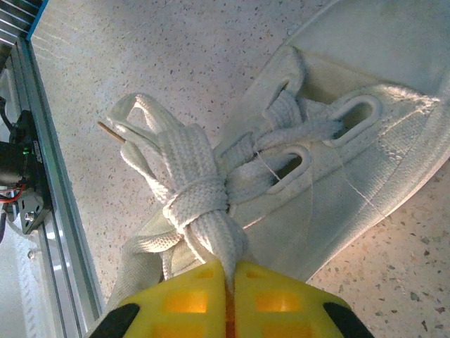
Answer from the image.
Prompt: Would the left-right distance between the knot at (198, 198) and the shoe at (373, 148) start shrinking if the knot at (198, 198) rolled toward the right of the picture?
Options: yes | no
Response: yes

Prompt: If depth is the z coordinate along the optical axis, pointing away from the lens, is the depth of the knot at (198, 198) lower than that of the rail at (58, 169)?
Options: yes | no
Response: yes

Prompt: After turning this image a quarter turn counterclockwise, is the knot at (198, 198) below or above the rail at (58, 169)?
Options: above | below
Response: above

Prompt: Making a collage where they overlap and the real depth order is kept, which of the knot at (198, 198) or the rail at (58, 169) goes in front?
Options: the knot | the rail
Response: the knot

Prompt: If the image were rotated 90 degrees counterclockwise, would the shoe at (373, 148) be above or below the rail at (58, 169)?
Options: above | below
Response: above

